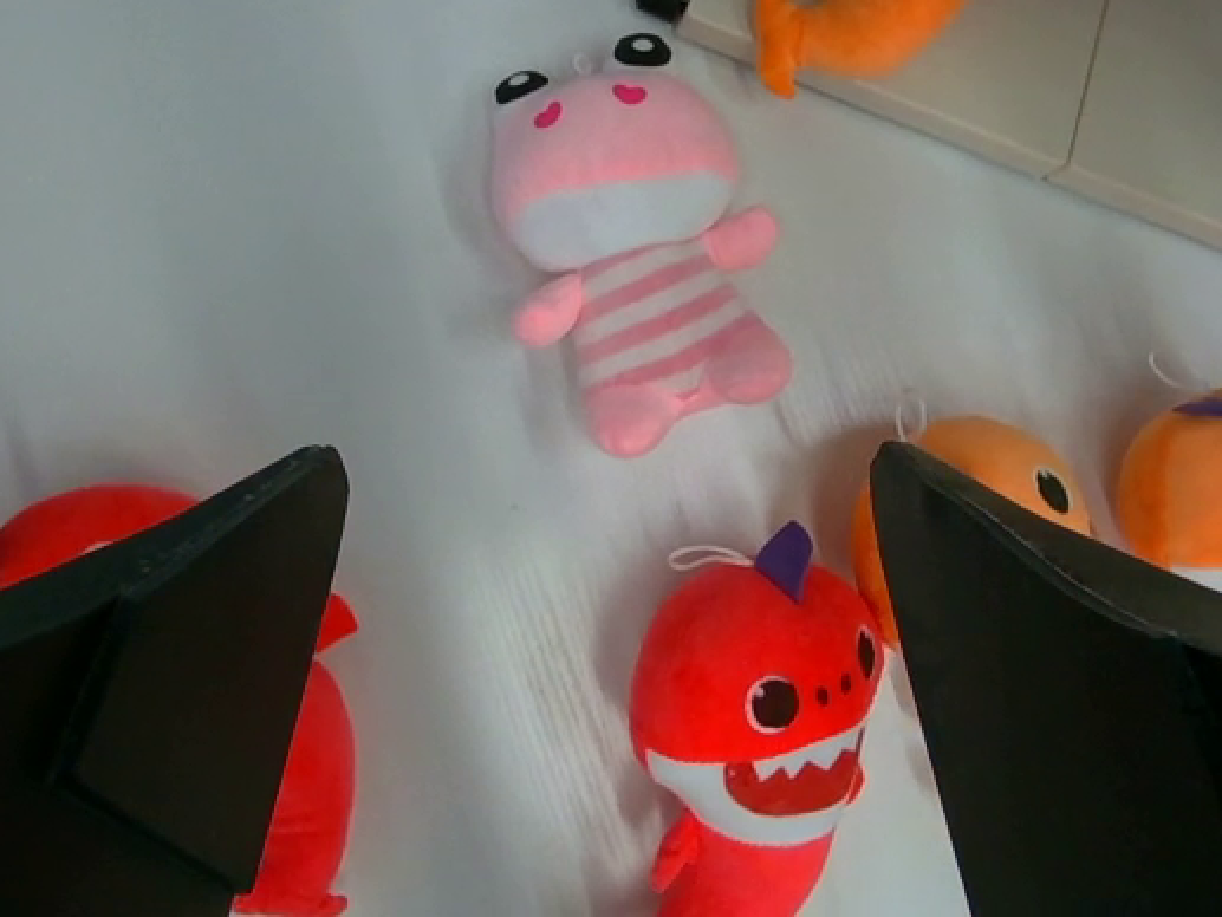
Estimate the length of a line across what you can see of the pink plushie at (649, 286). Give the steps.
Actual span: about 16.6 cm
Endpoints: (562, 84), (703, 409)
Apparent span = sqrt((703 - 562)^2 + (409 - 84)^2) = 354 px
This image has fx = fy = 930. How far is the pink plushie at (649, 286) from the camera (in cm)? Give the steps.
Depth = focal length * actual span / apparent span = 930 * 16.6 / 354 = 43.6 cm
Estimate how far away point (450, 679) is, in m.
0.457
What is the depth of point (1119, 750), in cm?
7.7
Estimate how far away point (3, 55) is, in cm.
45.9
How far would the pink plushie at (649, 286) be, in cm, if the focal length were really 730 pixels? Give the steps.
Depth = focal length * actual span / apparent span = 730 * 16.6 / 354 = 34.2 cm
